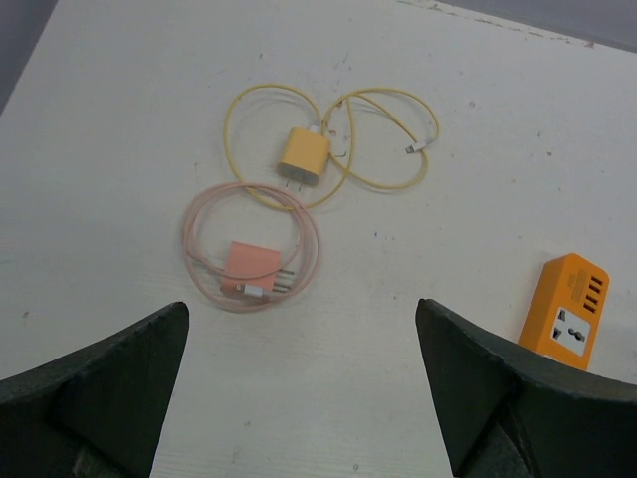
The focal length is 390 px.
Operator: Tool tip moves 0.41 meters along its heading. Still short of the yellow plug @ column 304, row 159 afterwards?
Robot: no
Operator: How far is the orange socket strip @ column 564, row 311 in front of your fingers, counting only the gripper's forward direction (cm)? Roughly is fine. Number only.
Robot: 10
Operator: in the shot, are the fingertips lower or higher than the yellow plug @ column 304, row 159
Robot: lower
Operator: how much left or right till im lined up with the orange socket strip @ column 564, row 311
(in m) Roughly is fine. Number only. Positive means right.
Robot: 0.23
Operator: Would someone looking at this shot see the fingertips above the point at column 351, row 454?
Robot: yes
